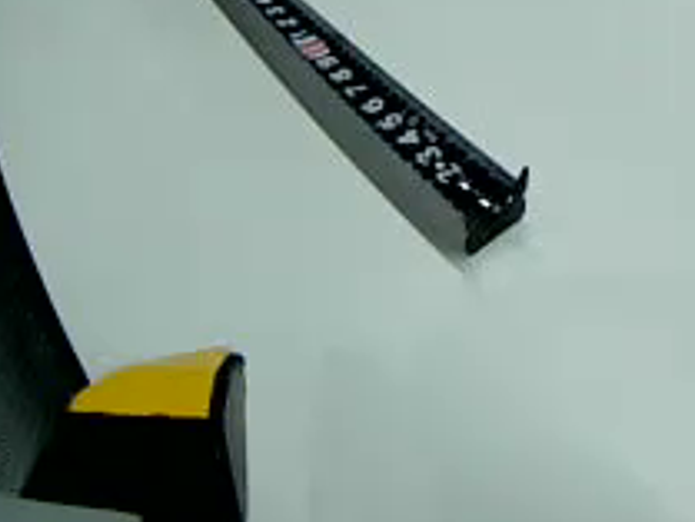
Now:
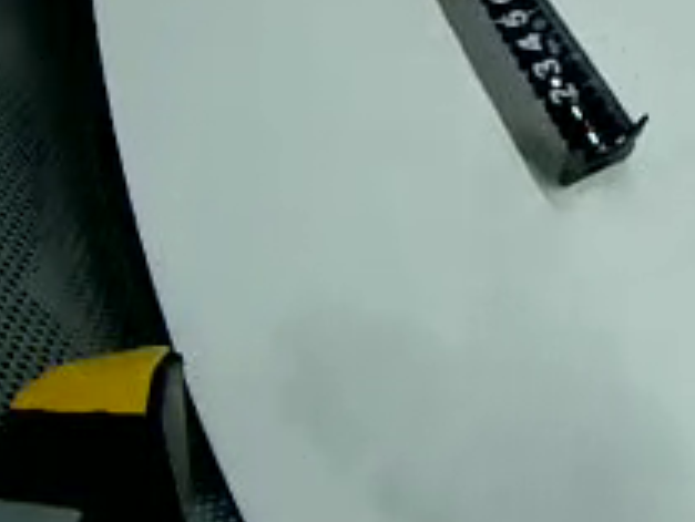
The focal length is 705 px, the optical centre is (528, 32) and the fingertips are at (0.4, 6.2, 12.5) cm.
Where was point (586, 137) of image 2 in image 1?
[479, 204]
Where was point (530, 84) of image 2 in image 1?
[416, 172]
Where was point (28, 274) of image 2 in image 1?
out of view
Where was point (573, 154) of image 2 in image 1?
[472, 224]
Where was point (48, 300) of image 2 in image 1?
out of view
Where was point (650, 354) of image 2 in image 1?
[587, 386]
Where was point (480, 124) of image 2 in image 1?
[378, 217]
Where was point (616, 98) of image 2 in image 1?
[496, 162]
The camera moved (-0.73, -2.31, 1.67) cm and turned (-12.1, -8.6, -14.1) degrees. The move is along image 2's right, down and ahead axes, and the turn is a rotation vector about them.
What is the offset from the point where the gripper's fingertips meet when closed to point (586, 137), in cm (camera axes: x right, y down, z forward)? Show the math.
Same point in image 1: (479, 204)
Lens distortion: small
Corrected for the turn = (479, 204) rotated by (12.1, 8.6, 14.1) degrees = (563, 49)
Disparity in y = 49 - 137 = -88 px
Pixels from centre = 49 - 32 = 17 px
Depth = (focal length · move down - pixels from centre · move ahead) / disparity = (705 · (-2.31) - 17 · 1.67) / (-88) = (-1628.55 - 28.39) / (-88) = -1656.94 / (-88) = 18.8 cm
Right of the camera = (x - centre x) · depth / focal length = (586 - 528) · 18.8 / 705 = 1.5 cm
Down from the camera = (y - centre y) · depth / focal length = (137 - 32) · 18.8 / 705 = 2.8 cm
Offset = (right, down, depth) - fingertips = (1.5, 2.8, 18.8) - (0.4, 6.2, 12.5) = (1.1, -3.4, 6.3) cm
Between the fingers? no
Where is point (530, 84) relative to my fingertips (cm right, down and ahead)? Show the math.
Same point in image 1: (416, 172)
Lens distortion: small
Corrected for the turn = (416, 172) rotated by (12.1, 8.6, 14.1) degrees = (511, 4)
Disparity in y = 4 - 84 = -80 px
Pixels from centre = 4 - 32 = -28 px
Depth = (focal length · move down - pixels from centre · move ahead) / disparity = (705 · (-2.31) - (-28) · 1.67) / (-80) = (-1628.55 - (-46.76)) / (-80) = -1581.79 / (-80) = 19.8 cm
Right of the camera = (x - centre x) · depth / focal length = (530 - 528) · 19.8 / 705 = 0.1 cm
Down from the camera = (y - centre y) · depth / focal length = (84 - 32) · 19.8 / 705 = 1.5 cm
Offset = (right, down, depth) - fingertips = (0.1, 1.5, 19.8) - (0.4, 6.2, 12.5) = (-0.3, -4.7, 7.3) cm
Between the fingers? no
